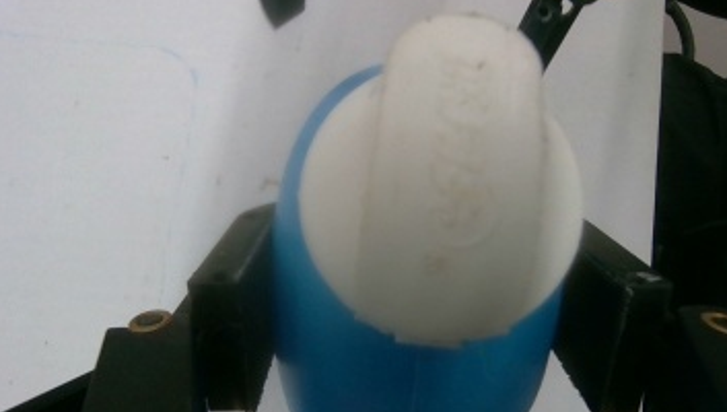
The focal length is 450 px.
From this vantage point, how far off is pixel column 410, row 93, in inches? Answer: 2.7 inches
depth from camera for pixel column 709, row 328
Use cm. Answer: 6.6 centimetres
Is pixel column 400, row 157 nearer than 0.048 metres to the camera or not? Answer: Nope
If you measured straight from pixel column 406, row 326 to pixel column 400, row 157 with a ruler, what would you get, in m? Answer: 0.027 metres
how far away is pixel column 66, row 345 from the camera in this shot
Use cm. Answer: 27.6 centimetres
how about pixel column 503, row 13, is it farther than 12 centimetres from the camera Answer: Yep
